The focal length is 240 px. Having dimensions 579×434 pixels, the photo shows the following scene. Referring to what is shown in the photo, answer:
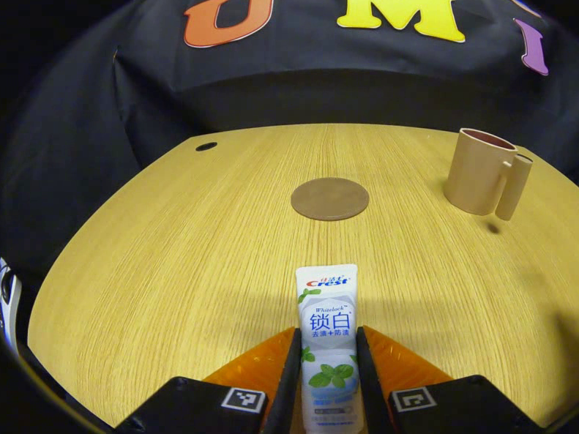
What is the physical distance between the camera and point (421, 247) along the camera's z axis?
0.19 metres

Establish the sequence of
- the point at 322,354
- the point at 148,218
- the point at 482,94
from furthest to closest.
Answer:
the point at 482,94 > the point at 148,218 > the point at 322,354

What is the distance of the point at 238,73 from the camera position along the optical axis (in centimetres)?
47.8

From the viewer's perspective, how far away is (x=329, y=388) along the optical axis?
87 mm

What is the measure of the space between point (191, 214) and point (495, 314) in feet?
1.16

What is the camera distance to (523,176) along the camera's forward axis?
14.0cm

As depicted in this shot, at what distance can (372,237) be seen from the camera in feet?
0.71

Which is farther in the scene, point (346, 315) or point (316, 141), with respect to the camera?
point (316, 141)

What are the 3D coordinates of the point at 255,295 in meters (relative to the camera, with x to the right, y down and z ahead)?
(-0.029, 0.070, 0.177)

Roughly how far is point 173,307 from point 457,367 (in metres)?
0.23

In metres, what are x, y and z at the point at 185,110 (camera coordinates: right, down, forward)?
(-0.305, -0.343, 0.551)

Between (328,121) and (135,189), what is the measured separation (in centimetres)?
48.5

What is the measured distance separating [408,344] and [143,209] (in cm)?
39.4

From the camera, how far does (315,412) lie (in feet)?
0.26

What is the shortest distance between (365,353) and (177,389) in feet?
0.30

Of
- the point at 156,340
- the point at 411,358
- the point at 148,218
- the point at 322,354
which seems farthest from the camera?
the point at 148,218

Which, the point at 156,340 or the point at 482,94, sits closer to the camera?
the point at 156,340

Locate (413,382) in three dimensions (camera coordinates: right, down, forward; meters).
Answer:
(0.048, 0.077, 0.063)

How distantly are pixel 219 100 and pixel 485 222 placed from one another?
2.115 ft

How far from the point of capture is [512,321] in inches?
4.14

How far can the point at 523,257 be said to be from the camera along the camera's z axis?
6.00 inches

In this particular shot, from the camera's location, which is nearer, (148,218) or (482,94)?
(148,218)

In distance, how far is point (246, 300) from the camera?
0.17 metres
